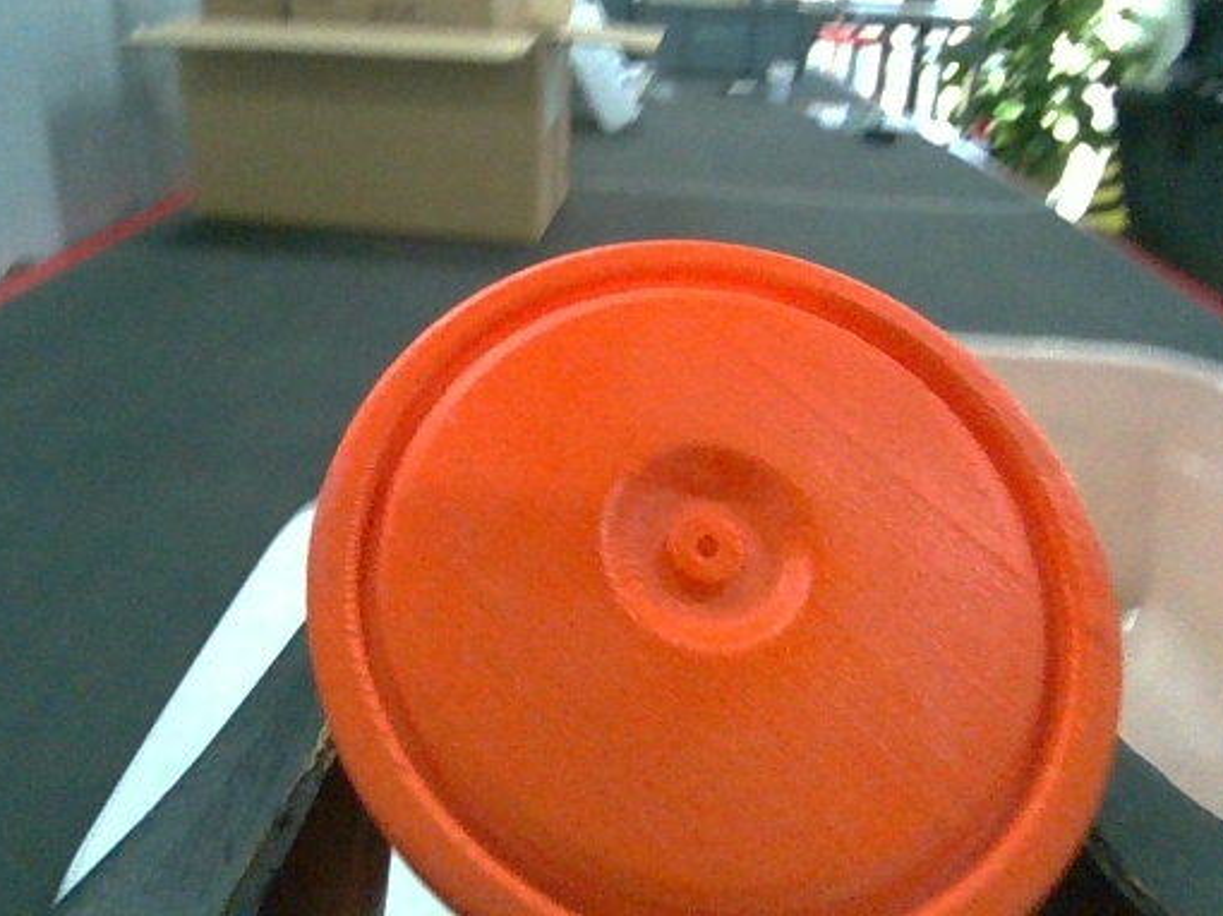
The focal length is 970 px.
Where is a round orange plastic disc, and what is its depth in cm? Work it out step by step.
Pixel: (711, 598)
Edge pixels: (310, 579), (1106, 579)
Size in the image = 1106 - 310 = 796 px
True size: about 5.3 cm
Distance from the camera = focal length * true size / size in the image = 970 * 5.3 / 796 = 6.5 cm
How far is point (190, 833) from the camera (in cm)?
6.3
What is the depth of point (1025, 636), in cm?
6.2
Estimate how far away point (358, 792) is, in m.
0.062
